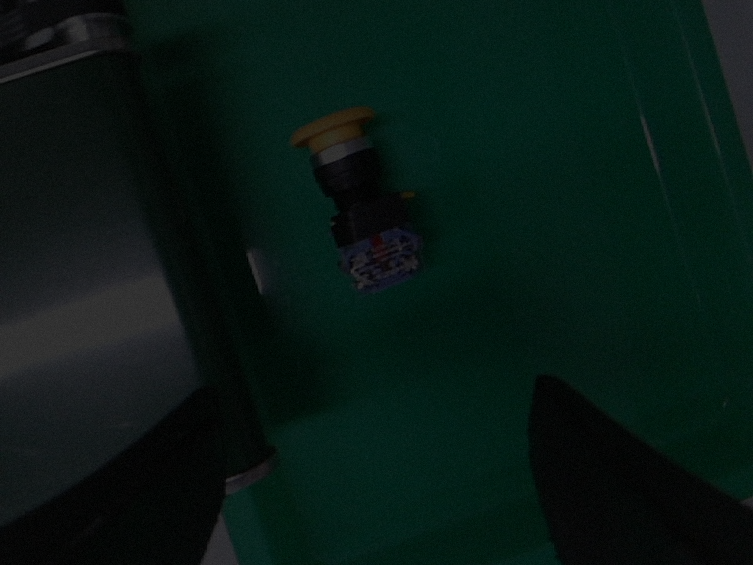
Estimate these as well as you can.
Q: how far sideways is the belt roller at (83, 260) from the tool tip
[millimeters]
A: 102 mm left
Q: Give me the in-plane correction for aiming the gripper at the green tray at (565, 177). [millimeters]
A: 88 mm right; 14 mm up
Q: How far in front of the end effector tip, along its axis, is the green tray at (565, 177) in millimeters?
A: 178 mm
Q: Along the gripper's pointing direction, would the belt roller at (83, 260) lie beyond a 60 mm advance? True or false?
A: True
